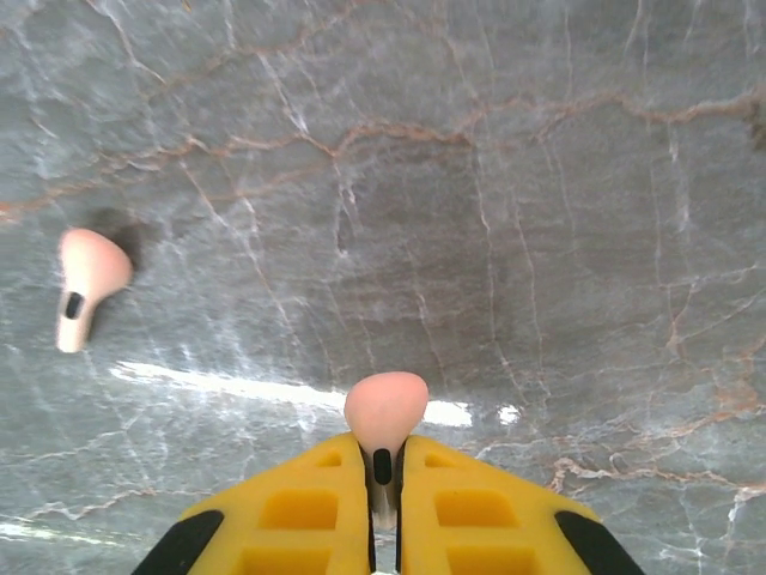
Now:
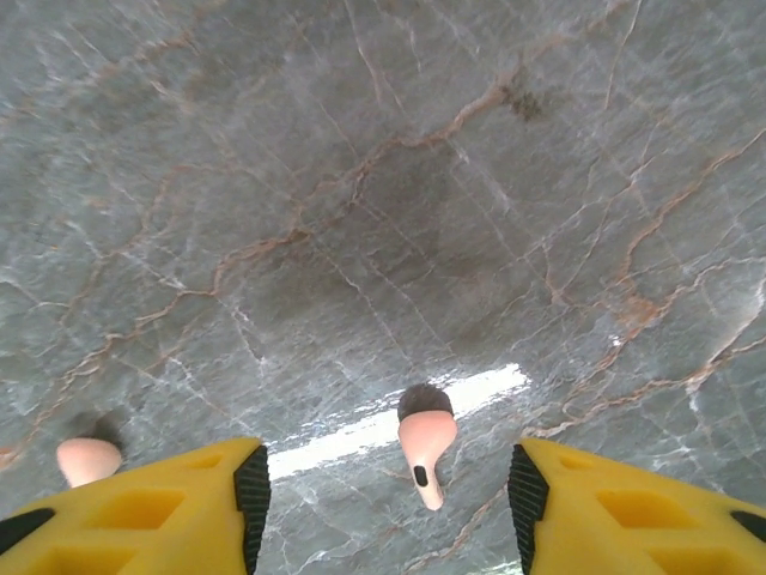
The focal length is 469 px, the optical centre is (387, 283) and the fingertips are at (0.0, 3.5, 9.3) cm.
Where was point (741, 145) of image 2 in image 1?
out of view
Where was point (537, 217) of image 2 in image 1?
[704, 253]
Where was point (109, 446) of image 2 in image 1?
[125, 261]
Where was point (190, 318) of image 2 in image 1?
[293, 167]
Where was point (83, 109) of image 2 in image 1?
out of view
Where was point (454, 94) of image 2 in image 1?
[704, 82]
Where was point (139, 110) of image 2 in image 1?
out of view
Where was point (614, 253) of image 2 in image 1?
[753, 329]
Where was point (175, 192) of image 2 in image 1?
[357, 21]
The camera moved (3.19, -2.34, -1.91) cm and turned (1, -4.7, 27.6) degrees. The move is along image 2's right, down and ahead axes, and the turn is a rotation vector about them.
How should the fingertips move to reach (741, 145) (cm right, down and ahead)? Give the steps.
In image 1: out of view, so can't triangulate
Depth by eye ≈ 11.7 cm
Right of the camera = (x - centre x) · depth / focal length = (741 - 387) · 11.7 / 469 = 8.8 cm
Down from the camera = (y - centre y) · depth / focal length = (145 - 283) · 11.7 / 469 = -3.4 cm
From the fingertips = (right, down, depth) - fingertips = (8.8, -3.4, 11.7) - (0.0, 3.5, 9.3) = (8.8, -6.9, 2.4) cm
If I closed now, would that point be between the fingertips? no
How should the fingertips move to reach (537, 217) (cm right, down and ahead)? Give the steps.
In image 1: (704, 253)
Lens distortion: small
With the camera's turn undone = (704, 253) rotated by (-1, 4.7, -27.6) degrees = (709, 99)
Disparity in x = 709 - 537 = 172 px
Pixels from centre = 709 - 387 = 322 px
Depth = (focal length · move right - pixels from centre · move ahead) / disparity = (469 · 3.19 - 322 · (-1.91)) / 172 = (1496.11 - (-615.02)) / 172 = 2111.13 / 172 = 12.3 cm
Right of the camera = (x - centre x) · depth / focal length = (537 - 387) · 12.3 / 469 = 3.9 cm
Down from the camera = (y - centre y) · depth / focal length = (217 - 283) · 12.3 / 469 = -1.7 cm
From the fingertips = (right, down, depth) - fingertips = (3.9, -1.7, 12.3) - (0.0, 3.5, 9.3) = (3.9, -5.2, 3.0) cm
If I closed now, would that point be between the fingertips? no
